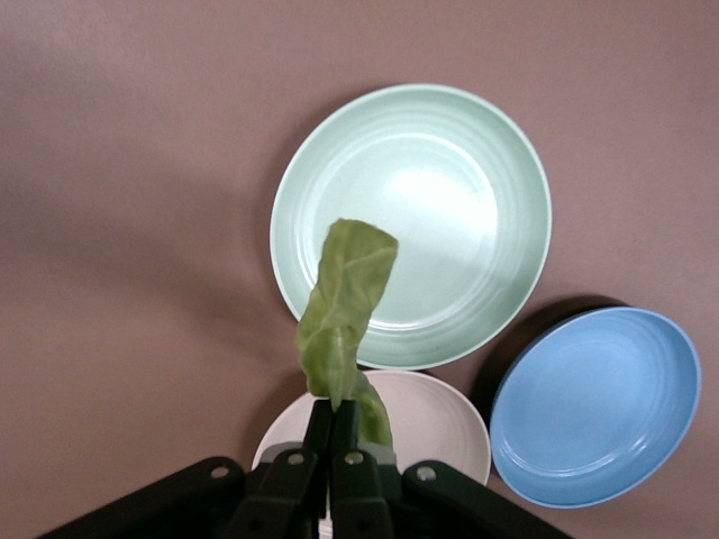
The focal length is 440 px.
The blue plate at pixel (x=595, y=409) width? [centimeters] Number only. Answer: 19.4
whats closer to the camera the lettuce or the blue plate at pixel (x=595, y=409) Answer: lettuce
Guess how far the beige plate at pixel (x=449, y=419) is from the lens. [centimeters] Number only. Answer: 36.6
